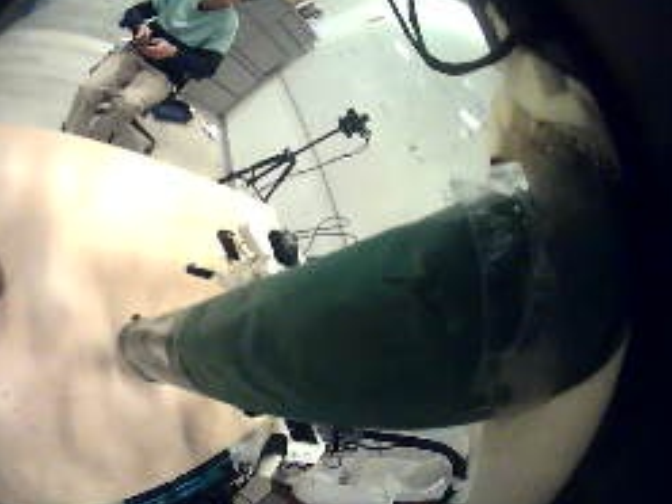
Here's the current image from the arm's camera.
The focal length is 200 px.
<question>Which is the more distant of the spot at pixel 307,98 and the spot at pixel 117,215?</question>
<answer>The spot at pixel 307,98.</answer>
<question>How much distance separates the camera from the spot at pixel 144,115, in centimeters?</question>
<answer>89.5 cm.</answer>
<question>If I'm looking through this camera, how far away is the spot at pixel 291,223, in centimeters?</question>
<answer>136.0 cm.</answer>
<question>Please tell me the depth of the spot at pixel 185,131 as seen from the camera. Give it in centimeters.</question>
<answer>128.4 cm.</answer>
